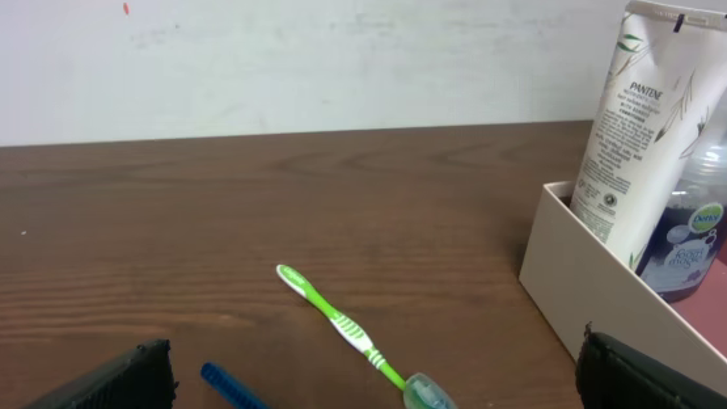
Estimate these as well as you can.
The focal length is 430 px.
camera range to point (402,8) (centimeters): 53.0
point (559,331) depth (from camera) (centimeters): 29.7
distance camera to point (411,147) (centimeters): 56.3
